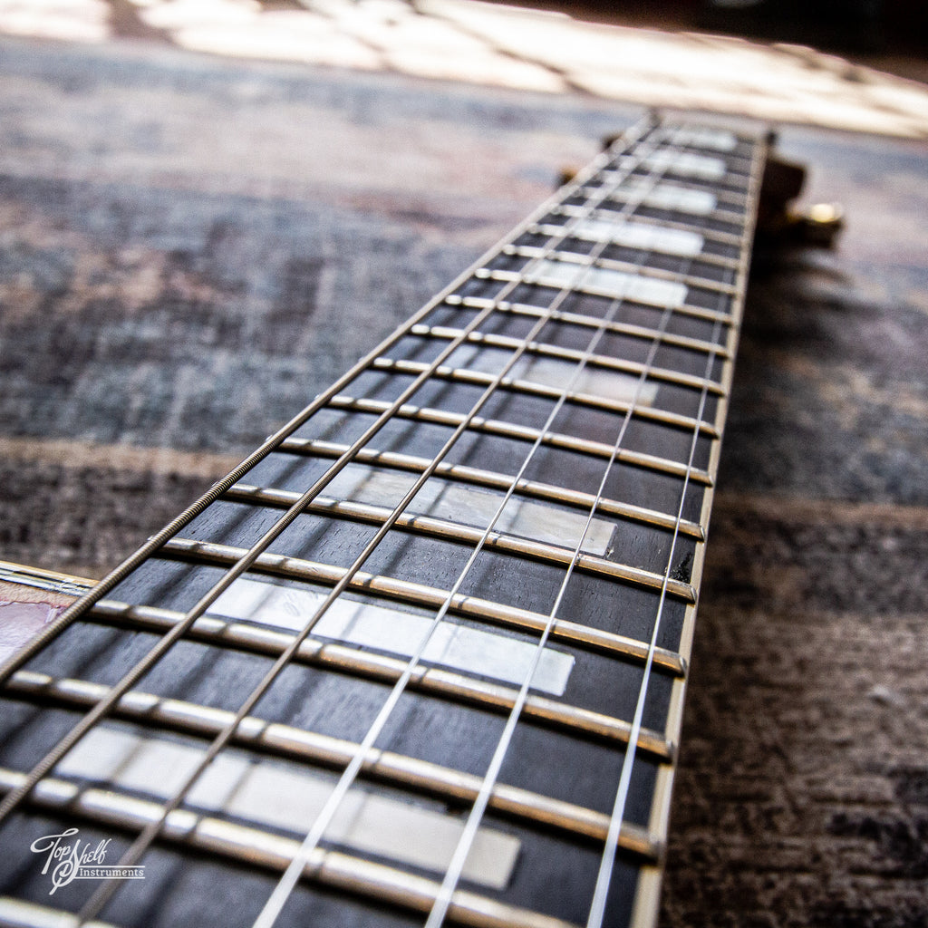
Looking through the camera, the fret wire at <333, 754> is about 9.4 centimetres away.
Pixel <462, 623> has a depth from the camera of 10.8 centimetres.
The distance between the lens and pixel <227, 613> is 10.6 centimetres.
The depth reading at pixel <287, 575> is 11.1 centimetres.
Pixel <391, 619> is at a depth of 10.8 centimetres.
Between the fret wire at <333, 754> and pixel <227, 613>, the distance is 1.9 centimetres.
